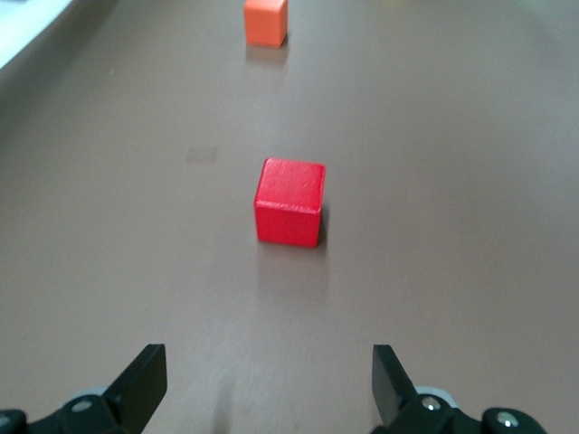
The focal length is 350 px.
From the camera's view, the orange block at (266, 15) is located, with respect to the hand, on the left.
The red block at (290, 187) reaches the orange block at (266, 15) after moving, by the camera's directions, 3 centimeters left, 24 centimeters up and 19 centimeters forward.
